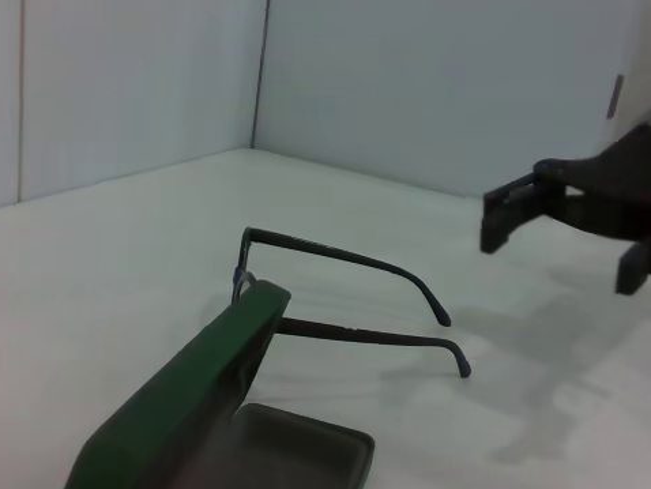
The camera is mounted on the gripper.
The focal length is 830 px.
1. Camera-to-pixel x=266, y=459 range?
Approx. 36.9 centimetres
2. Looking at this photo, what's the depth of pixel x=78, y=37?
Approx. 67.9 centimetres
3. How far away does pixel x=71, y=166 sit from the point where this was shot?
Approx. 70.9 centimetres
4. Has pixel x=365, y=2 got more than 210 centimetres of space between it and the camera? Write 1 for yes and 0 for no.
0
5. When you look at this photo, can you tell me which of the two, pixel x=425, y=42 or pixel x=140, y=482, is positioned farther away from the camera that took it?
Pixel x=425, y=42
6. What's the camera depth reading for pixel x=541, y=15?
Approx. 85.6 centimetres
